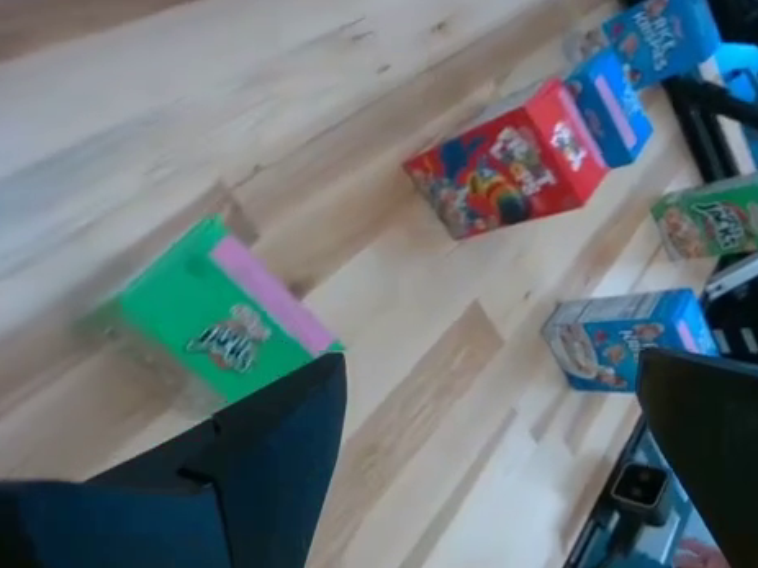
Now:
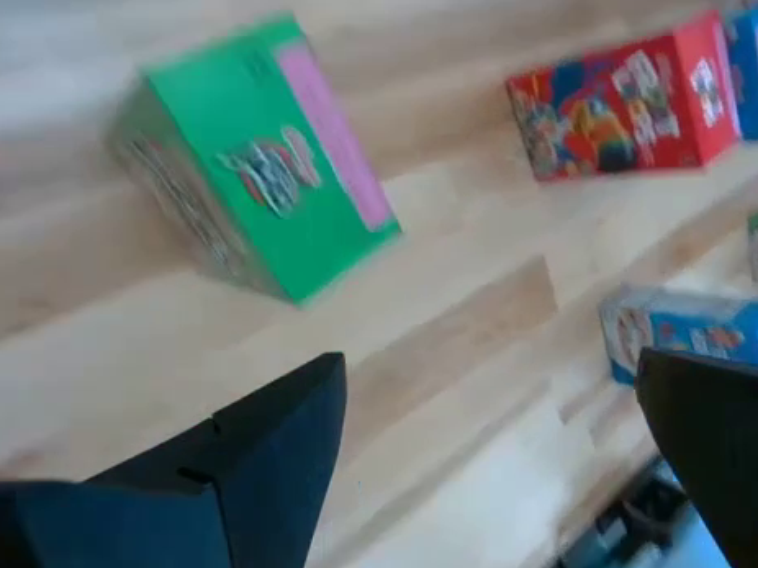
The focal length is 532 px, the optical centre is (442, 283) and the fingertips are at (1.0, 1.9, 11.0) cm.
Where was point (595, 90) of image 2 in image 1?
[479, 162]
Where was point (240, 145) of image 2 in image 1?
[204, 332]
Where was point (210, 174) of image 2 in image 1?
[184, 361]
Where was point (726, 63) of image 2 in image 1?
[577, 115]
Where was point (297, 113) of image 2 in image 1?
[239, 293]
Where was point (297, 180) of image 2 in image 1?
[251, 341]
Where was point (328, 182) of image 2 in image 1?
[275, 332]
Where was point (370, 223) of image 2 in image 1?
[315, 351]
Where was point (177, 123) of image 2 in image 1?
[150, 332]
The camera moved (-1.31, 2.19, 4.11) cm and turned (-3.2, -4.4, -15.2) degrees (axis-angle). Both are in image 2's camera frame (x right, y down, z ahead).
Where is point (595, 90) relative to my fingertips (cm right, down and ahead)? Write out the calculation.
In image 1: (479, 162)
Lens distortion: small
Without the rotation = (479, 162) rotated by (3.2, 4.4, 15.2) degrees = (556, 149)
Parallax in y = 149 - 90 = 59 px
Pixels from centre = 149 - 283 = -134 px
Depth = (focal length × move down - pixels from centre × move ahead) / parallax = (532 × 2.19 - (-134) × 4.11) / 59 = (1165.08 - (-550.74)) / 59 = 1715.82 / 59 = 29.1 cm
Right of the camera = (x - centre x) × depth / focal length = (595 - 442) × 29.1 / 532 = 8.4 cm
Down from the camera = (y - centre y) × depth / focal length = (90 - 283) × 29.1 / 532 = -10.6 cm
Offset = (right, down, depth) - fingertips = (8.4, -10.6, 29.1) - (1.0, 1.9, 11.0) = (7.4, -12.5, 18.1) cm
Would the fingertips close on that exact spot? no
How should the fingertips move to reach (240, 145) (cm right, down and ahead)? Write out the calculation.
In image 1: (204, 332)
Lens distortion: small
Without the rotation = (204, 332) rotated by (3.2, 4.4, 15.2) degrees = (251, 245)
Parallax in y = 245 - 145 = 100 px
Pixels from centre = 245 - 283 = -38 px
Depth = (focal length × move down - pixels from centre × move ahead) / parallax = (532 × 2.19 - (-38) × 4.11) / 100 = (1165.08 - (-156.18)) / 100 = 1321.26 / 100 = 13.2 cm
Right of the camera = (x - centre x) × depth / focal length = (240 - 442) × 13.2 / 532 = -5.0 cm
Down from the camera = (y - centre y) × depth / focal length = (145 - 283) × 13.2 / 532 = -3.4 cm
Offset = (right, down, depth) - fingertips = (-5.0, -3.4, 13.2) - (1.0, 1.9, 11.0) = (-6.0, -5.3, 2.2) cm
Would the fingertips close on that exact spot? no
